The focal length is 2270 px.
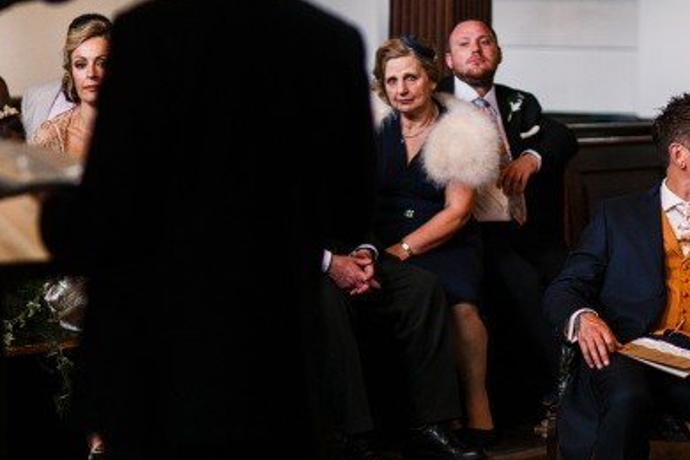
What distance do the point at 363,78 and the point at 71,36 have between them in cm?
380

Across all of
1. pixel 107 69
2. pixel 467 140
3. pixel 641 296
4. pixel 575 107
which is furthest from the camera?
pixel 575 107

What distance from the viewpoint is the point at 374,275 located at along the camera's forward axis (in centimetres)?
731

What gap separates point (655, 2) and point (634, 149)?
18.2ft

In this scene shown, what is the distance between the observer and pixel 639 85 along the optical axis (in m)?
14.3

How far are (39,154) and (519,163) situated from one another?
4.50 metres

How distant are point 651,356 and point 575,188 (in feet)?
7.81

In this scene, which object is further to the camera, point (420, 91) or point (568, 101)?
point (568, 101)

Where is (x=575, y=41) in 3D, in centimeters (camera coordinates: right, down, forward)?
(148, -121, 1458)

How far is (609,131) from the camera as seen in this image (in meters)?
10.1

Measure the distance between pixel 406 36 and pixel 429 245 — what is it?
972mm

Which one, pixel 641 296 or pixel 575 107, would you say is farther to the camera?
pixel 575 107

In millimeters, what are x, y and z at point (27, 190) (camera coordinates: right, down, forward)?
(-475, -60, 3406)

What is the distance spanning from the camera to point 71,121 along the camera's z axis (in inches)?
276

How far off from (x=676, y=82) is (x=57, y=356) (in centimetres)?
815

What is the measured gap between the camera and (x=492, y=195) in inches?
310

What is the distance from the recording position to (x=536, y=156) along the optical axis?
26.3 ft

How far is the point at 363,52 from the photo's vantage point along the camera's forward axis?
11.5ft

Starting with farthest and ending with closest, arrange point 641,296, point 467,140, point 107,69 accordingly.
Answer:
1. point 467,140
2. point 641,296
3. point 107,69

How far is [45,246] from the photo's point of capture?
332 cm

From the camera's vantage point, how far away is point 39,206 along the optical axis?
340 cm

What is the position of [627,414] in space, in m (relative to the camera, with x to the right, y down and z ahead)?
(0.75, 0.49, 6.00)
